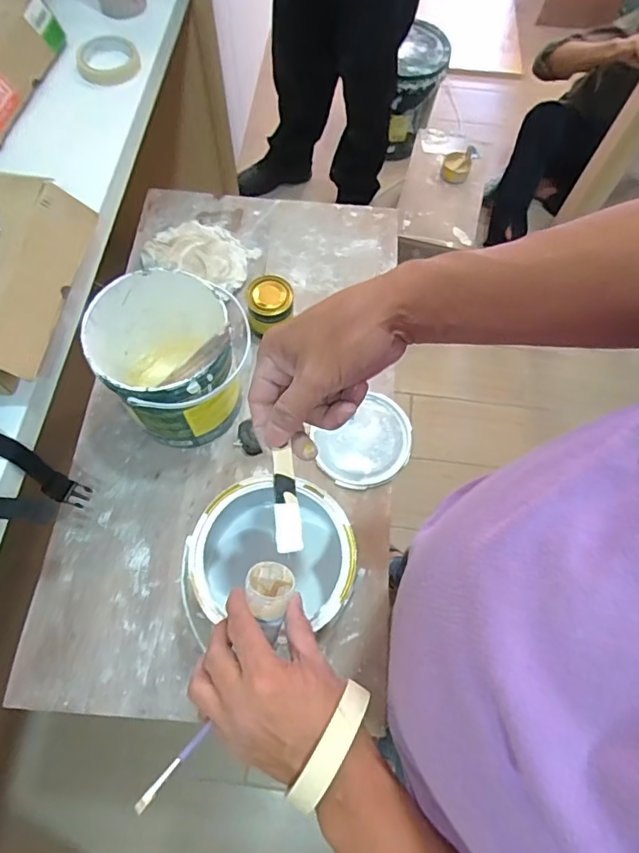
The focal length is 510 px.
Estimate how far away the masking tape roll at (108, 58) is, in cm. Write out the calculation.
Opposite edges: (76, 61), (141, 61)
Physical size ≈ 10.7 cm
Size in pixels = 141 - 76 = 65 px
Depth = focal length · physical size / size in pixels = 510 · 10.7 / 65 = 84.0 cm
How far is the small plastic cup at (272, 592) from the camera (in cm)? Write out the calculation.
Opposite edges: (269, 561), (269, 623)
Physical size ≈ 5.2 cm
Size in pixels = 623 - 561 = 62 px
Depth = focal length · physical size / size in pixels = 510 · 5.2 / 62 = 42.8 cm
